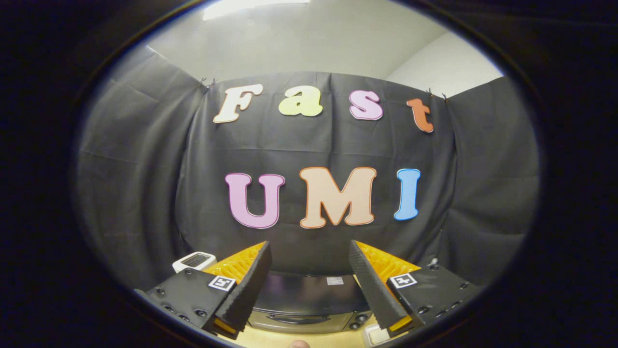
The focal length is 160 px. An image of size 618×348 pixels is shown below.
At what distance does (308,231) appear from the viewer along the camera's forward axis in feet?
2.294

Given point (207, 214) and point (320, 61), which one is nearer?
point (207, 214)

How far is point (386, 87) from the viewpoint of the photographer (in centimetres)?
78.9

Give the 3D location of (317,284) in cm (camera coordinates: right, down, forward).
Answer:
(1.7, 41.8, 44.0)

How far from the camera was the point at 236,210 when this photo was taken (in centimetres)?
69.0

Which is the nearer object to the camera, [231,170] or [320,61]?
[231,170]

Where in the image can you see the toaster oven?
[307, 296]

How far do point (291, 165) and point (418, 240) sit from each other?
34.87 inches

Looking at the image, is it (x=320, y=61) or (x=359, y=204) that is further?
(x=320, y=61)

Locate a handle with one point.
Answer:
(298, 320)

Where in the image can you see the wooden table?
(270,340)

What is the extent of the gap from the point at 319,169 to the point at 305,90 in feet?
1.747

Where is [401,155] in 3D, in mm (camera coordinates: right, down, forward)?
(484, -155, 751)

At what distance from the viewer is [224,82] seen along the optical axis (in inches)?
29.95

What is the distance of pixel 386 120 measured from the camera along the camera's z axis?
2.498ft

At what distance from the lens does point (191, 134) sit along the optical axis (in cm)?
69.4

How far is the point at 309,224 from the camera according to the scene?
697 millimetres

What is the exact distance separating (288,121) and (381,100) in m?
0.579

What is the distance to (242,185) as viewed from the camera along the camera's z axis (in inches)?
27.50

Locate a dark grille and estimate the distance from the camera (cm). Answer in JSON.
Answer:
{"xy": [194, 261], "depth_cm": 44.5}

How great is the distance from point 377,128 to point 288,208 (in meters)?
0.652
